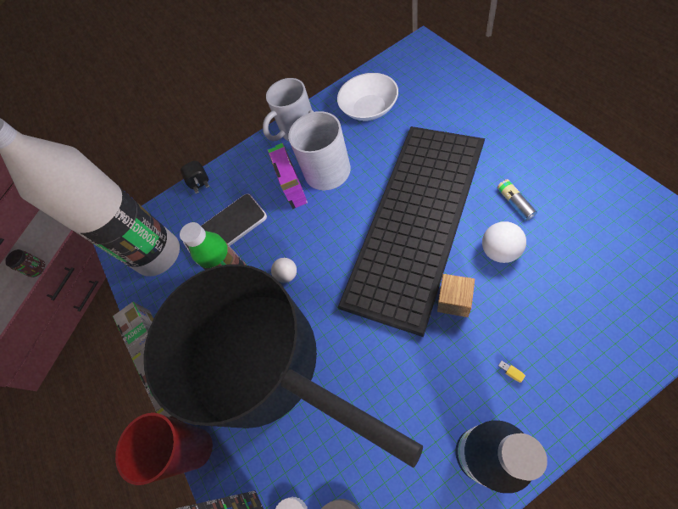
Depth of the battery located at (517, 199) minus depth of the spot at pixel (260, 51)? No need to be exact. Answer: approximately -170 centimetres
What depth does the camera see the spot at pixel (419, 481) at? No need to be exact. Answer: approximately 49 centimetres
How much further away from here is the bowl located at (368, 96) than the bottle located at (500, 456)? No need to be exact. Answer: approximately 49 centimetres
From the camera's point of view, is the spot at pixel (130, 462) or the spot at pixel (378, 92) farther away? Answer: the spot at pixel (378, 92)
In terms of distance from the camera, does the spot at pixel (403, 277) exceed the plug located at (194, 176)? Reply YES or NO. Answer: NO
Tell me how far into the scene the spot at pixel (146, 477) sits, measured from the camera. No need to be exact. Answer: approximately 46 centimetres
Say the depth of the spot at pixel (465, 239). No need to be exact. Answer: approximately 62 centimetres
